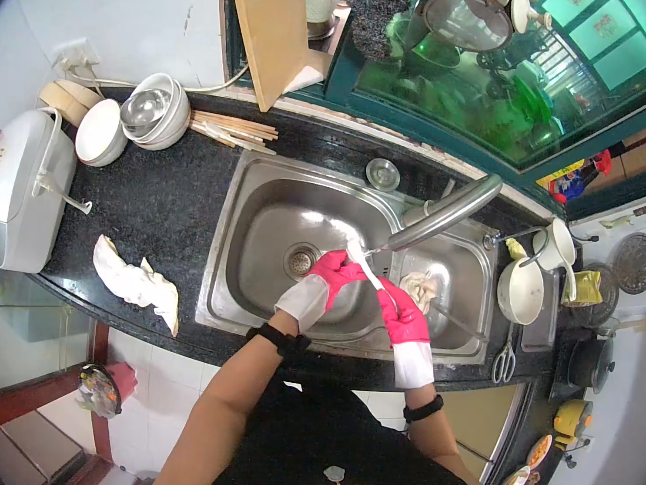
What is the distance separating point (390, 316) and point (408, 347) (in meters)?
0.063

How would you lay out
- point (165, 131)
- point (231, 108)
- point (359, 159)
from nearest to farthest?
point (165, 131), point (231, 108), point (359, 159)

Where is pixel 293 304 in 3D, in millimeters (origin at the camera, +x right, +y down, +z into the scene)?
(-45, 94, 396)

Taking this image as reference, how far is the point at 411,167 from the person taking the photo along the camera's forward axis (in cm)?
59.9

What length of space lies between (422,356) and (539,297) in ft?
1.730

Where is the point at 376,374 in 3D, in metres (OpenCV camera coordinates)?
(0.116, 0.288, 0.526)

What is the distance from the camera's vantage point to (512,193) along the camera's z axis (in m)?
0.619

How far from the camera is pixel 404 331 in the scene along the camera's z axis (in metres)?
0.397

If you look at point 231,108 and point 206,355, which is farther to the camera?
point 231,108

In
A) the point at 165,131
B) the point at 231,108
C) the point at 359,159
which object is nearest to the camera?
the point at 165,131

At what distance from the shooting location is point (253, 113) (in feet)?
1.742

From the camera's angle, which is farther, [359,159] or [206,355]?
[359,159]

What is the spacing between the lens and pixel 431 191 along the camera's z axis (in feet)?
2.065

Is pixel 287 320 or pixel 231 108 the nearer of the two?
pixel 287 320

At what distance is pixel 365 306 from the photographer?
0.683 metres

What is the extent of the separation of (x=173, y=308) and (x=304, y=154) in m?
0.432

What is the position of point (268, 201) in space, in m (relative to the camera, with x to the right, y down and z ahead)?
(-0.141, -0.105, 0.672)

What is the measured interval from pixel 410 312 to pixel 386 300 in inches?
1.80

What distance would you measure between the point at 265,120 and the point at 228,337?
18.44 inches

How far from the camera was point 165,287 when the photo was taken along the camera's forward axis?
44.8 cm

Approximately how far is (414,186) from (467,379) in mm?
530

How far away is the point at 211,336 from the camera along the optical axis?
18.44 inches

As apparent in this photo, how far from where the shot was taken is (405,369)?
0.377 meters
